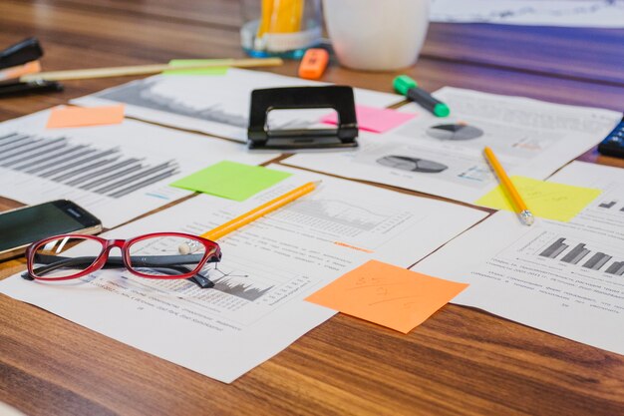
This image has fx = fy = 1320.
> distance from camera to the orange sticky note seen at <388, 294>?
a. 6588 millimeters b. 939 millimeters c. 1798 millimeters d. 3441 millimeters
b
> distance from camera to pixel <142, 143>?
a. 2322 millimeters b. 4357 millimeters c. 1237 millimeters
c
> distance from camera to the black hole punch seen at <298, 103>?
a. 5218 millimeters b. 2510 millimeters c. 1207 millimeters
c
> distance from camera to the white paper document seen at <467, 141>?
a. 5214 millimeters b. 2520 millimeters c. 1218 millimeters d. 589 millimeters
c
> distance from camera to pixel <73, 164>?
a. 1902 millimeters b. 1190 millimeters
b
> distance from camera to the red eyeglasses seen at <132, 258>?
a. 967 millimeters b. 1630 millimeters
a
